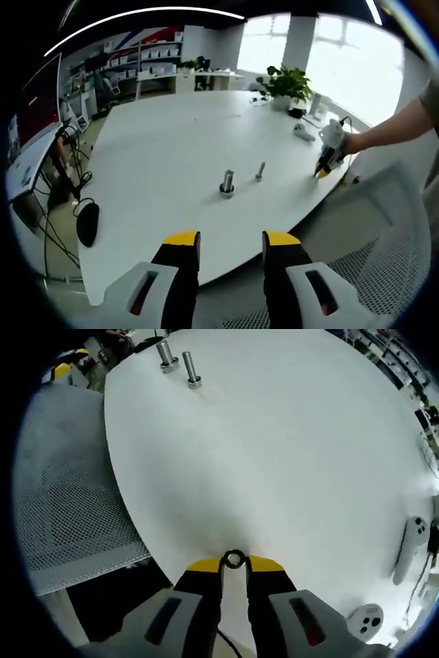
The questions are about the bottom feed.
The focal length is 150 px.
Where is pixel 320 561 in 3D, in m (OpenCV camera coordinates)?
(0.096, 0.072, 0.119)

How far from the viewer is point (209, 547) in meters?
0.130

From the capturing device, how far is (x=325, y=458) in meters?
0.137

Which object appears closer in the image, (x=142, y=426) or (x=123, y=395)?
(x=142, y=426)

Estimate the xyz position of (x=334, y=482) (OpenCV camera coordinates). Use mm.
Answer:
(118, -12, 131)

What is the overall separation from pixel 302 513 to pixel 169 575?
152 millimetres

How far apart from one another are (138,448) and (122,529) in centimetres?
10.5

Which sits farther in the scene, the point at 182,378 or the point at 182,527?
the point at 182,378

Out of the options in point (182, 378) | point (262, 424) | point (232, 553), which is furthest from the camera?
point (182, 378)

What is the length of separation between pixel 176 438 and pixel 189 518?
3.60 inches

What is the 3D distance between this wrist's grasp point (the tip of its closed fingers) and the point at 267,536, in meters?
0.029

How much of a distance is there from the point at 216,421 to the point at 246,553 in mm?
145

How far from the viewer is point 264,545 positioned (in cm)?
12.7

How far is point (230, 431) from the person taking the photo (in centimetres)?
14.8

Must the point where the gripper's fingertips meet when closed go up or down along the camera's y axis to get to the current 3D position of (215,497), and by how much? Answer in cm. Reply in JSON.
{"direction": "up", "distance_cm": 5.1}

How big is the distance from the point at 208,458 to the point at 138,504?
96mm

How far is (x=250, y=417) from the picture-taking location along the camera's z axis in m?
0.150

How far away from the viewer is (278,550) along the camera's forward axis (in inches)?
4.91

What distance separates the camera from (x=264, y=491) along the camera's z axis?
5.32 inches

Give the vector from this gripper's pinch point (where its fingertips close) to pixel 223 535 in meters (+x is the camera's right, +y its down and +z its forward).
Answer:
(-0.017, -0.017, 0.003)

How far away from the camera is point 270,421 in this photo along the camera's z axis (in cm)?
14.8

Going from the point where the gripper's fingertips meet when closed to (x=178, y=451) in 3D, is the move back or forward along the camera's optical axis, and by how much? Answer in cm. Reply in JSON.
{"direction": "forward", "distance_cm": 2.1}

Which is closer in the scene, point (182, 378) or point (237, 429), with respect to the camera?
point (237, 429)

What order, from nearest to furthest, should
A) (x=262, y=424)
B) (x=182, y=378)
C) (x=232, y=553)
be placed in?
(x=232, y=553) → (x=262, y=424) → (x=182, y=378)

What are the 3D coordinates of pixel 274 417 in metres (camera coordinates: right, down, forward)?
(0.054, -0.091, 0.149)

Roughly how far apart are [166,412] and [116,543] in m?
0.173

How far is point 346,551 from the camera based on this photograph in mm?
117
